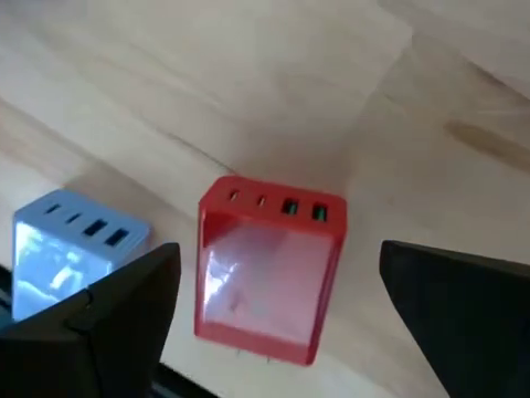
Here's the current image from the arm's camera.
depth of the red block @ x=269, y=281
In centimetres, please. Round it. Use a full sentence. The z-distance from the camera to the red block @ x=269, y=281 is 11 cm.
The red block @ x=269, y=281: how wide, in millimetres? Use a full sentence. Edge to edge, the red block @ x=269, y=281 spans 44 mm.
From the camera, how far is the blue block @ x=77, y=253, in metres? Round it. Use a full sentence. The camera is separated from the blue block @ x=77, y=253 by 0.13 m.
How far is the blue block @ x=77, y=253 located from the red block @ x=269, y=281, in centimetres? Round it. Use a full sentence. Going straight from the blue block @ x=77, y=253 to the red block @ x=269, y=281 covers 7 cm.
